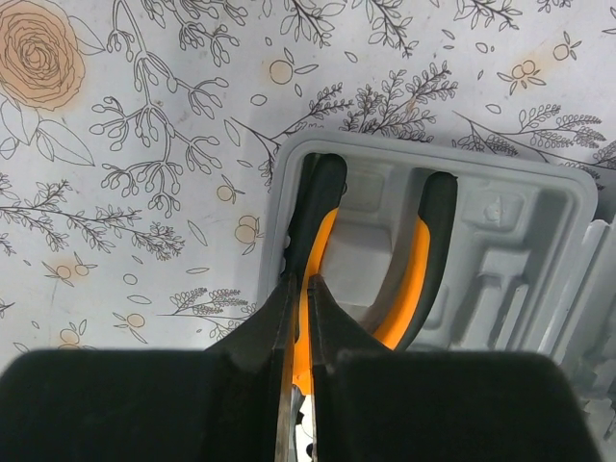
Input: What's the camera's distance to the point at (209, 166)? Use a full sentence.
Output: Along the camera's viewing axis, the point at (209, 166) is 15.8 cm out.
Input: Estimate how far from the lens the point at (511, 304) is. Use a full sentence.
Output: In camera coordinates, the point at (511, 304) has a depth of 17.0 cm.
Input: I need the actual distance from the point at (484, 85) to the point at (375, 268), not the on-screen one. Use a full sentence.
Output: The Euclidean distance from the point at (484, 85) to the point at (375, 268) measures 8.4 cm.
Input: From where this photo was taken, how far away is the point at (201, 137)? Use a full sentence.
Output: Measured from the camera, the point at (201, 137) is 15.4 cm away.
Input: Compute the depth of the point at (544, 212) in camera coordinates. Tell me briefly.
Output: The depth at the point at (544, 212) is 15.6 cm.
